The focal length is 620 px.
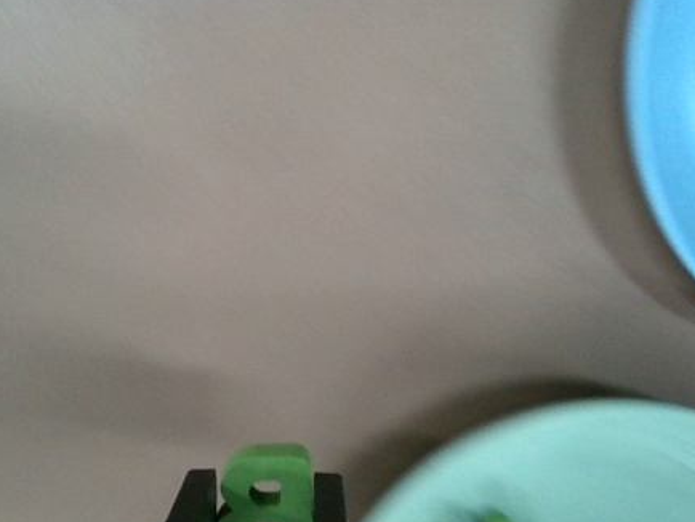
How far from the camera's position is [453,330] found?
22.4 centimetres

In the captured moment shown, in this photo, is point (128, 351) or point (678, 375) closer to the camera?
point (128, 351)

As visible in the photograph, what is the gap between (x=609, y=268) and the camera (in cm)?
22.6

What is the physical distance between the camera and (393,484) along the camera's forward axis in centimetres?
23.0

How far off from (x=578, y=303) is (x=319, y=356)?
0.094 metres

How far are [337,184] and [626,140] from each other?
0.100m

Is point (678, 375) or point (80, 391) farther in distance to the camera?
point (678, 375)

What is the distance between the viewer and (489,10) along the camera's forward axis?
0.210m

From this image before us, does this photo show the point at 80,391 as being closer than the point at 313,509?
No

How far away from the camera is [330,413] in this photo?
224 mm

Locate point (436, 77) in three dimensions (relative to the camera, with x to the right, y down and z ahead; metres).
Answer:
(0.029, -0.061, 0.211)

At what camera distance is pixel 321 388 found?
0.728ft

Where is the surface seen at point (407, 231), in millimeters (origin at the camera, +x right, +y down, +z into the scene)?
(20, -10, 217)

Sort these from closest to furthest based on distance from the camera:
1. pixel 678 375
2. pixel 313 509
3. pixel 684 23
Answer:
pixel 313 509, pixel 684 23, pixel 678 375

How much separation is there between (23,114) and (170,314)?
0.082m

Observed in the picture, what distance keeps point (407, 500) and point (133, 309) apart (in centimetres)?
11.4

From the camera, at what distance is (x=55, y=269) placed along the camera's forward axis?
207 mm

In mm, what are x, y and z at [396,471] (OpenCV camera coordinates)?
(18, 78, 229)

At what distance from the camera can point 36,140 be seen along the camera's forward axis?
0.660 ft

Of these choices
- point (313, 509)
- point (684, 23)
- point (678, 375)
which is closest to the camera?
point (313, 509)

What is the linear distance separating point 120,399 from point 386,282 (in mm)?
104

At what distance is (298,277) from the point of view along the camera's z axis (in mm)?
216

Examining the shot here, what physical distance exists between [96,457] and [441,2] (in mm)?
198
